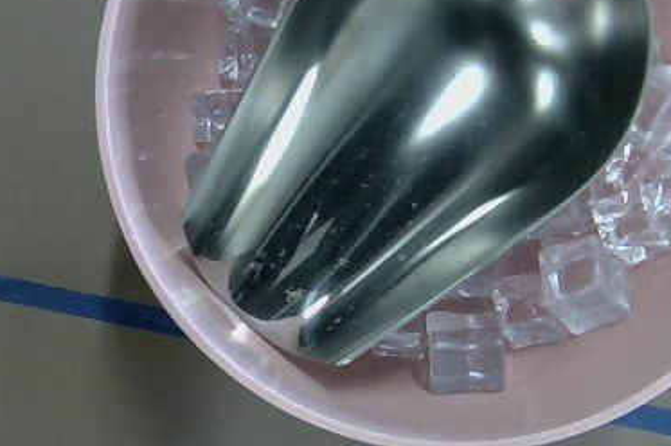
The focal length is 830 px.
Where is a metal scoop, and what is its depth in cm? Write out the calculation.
Location: (450, 76)
Edge pixels: (281, 27), (564, 202)
Span in pixels = √((564 - 281)² + (202 - 27)²) = 333 px
Real span ≈ 9.6 cm
Distance from the camera = focal length · real span / span in pixels = 830 · 9.6 / 333 = 23.9 cm
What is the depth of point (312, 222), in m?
0.258
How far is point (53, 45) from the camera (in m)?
0.330
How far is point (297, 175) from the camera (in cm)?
25.4
